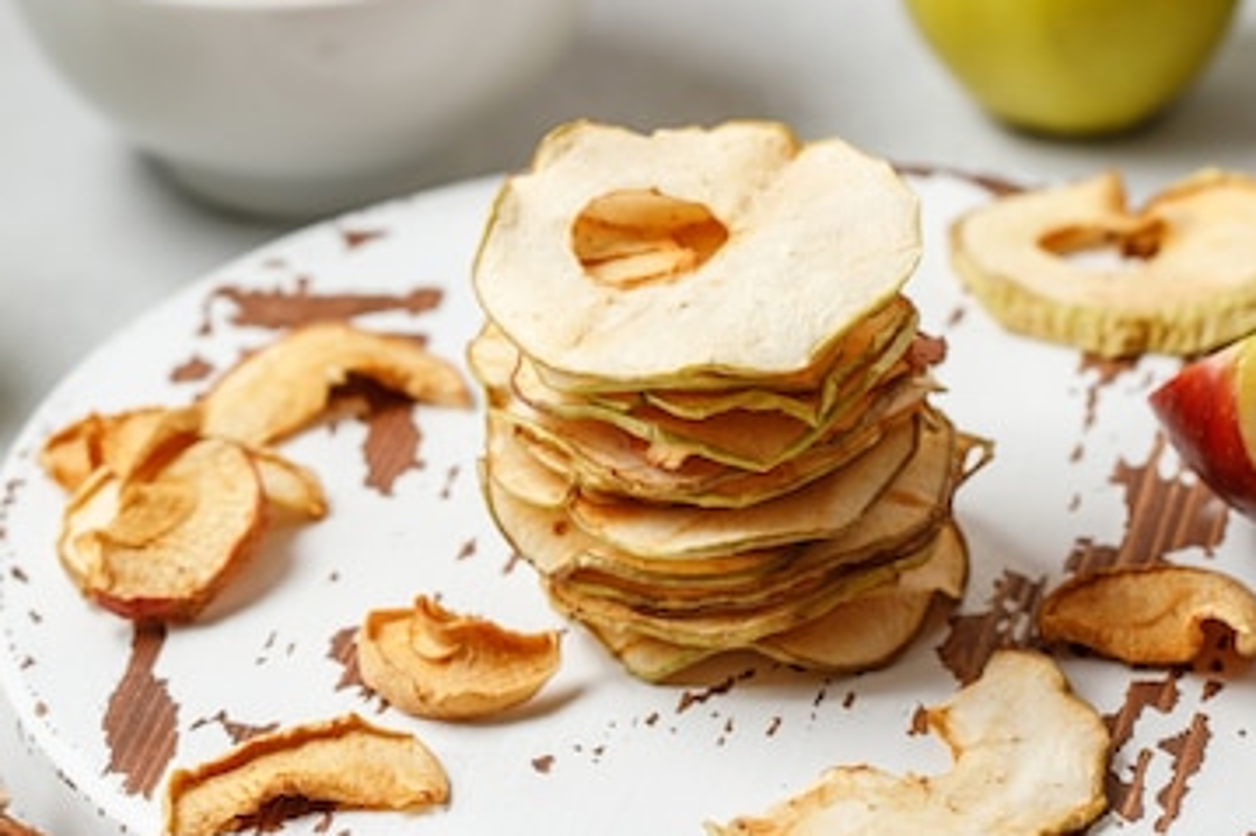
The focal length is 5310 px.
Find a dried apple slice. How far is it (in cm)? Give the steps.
Pixel: (704, 278)
Edge pixels: (477, 267), (918, 232)
Apparent size = sqrt((918 - 477)^2 + (267 - 232)^2) = 442 px
True size: about 6.8 cm
Distance = focal length * true size / apparent size = 5310 * 6.8 / 442 = 81.7 cm
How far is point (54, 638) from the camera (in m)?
0.84
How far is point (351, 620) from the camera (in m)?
0.84
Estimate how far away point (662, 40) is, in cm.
103.9
